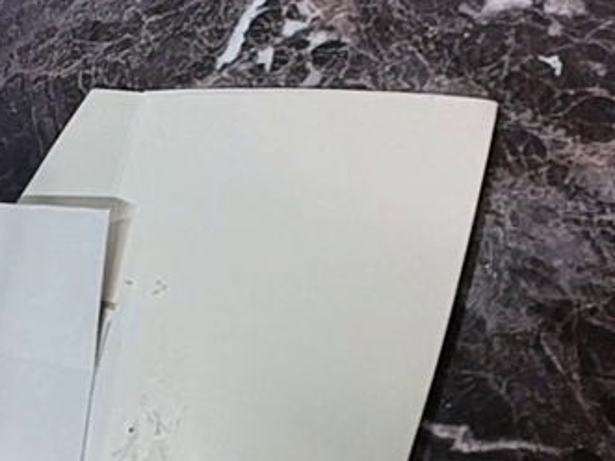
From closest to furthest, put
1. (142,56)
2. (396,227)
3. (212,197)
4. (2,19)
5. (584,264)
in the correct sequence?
(584,264) → (396,227) → (212,197) → (142,56) → (2,19)

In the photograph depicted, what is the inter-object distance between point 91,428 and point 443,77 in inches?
5.15

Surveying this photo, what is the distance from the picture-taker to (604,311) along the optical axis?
110 mm

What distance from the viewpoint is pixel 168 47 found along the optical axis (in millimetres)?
191

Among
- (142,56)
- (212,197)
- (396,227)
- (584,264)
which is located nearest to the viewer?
(584,264)

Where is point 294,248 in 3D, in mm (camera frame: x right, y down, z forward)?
(-3, 4, 148)

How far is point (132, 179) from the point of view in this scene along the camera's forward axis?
0.18 metres

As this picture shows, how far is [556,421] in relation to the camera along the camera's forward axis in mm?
109

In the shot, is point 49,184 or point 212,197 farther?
point 49,184

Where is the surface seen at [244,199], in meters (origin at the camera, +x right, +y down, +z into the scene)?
(-0.016, -0.008, 0.159)

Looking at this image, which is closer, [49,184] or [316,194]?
[316,194]

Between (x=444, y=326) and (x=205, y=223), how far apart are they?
0.07 metres

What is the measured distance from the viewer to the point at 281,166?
156 mm

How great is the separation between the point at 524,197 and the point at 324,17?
0.238 feet

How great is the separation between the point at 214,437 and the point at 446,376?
59mm

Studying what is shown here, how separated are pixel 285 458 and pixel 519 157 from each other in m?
0.08

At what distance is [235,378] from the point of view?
0.15 metres

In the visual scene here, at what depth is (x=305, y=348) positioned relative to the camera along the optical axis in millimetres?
140

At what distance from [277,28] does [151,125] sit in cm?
4.8

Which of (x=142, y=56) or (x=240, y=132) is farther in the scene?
(x=142, y=56)

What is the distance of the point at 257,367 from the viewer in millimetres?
145

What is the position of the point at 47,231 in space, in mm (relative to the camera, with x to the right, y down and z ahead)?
(-78, -1, 180)

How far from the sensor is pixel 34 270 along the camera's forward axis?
180 millimetres
